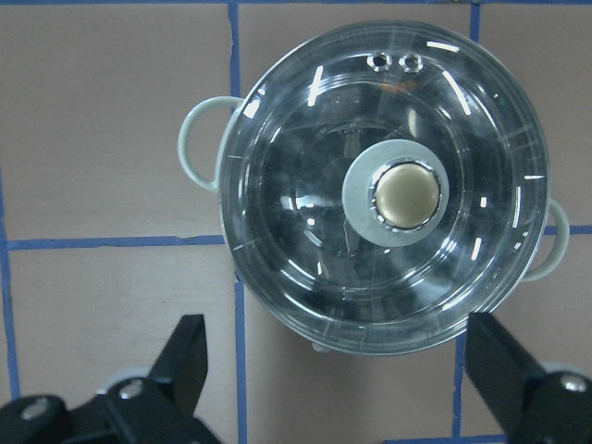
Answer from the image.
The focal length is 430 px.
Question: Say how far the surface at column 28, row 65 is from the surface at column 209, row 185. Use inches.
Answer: 10.0

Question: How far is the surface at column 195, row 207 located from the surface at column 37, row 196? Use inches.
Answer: 6.2

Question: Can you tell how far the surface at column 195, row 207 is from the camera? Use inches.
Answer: 17.5

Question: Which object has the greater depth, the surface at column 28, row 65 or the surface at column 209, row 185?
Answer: surface at column 28, row 65

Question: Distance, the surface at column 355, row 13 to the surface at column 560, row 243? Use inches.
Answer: 11.1

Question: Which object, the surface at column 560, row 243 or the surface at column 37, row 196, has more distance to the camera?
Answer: surface at column 37, row 196

